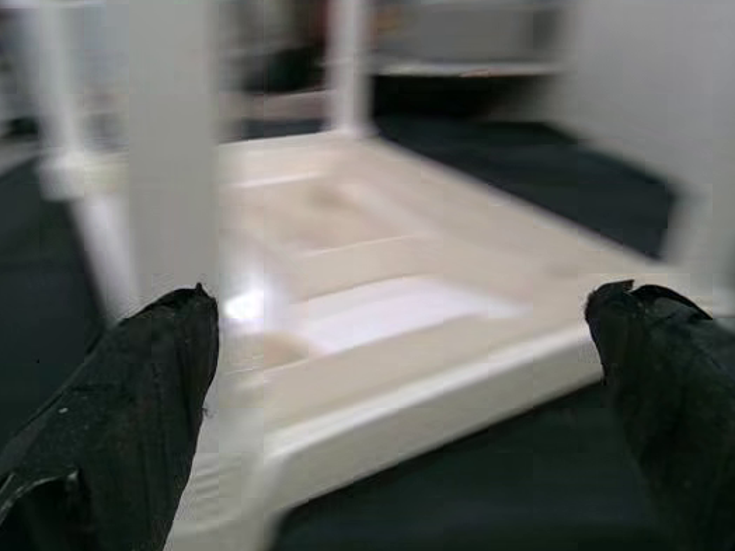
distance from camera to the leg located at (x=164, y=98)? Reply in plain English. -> Approximately 143 mm.
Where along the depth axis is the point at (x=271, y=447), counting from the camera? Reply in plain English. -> About 224 mm from the camera.
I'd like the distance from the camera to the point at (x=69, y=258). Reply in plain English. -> 450 mm, roughly.
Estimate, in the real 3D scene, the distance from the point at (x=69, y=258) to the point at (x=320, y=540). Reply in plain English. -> Roughly 331 mm.
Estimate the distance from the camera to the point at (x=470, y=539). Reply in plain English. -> Close to 240 mm.
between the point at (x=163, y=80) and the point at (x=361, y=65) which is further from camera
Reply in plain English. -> My answer is the point at (x=361, y=65).
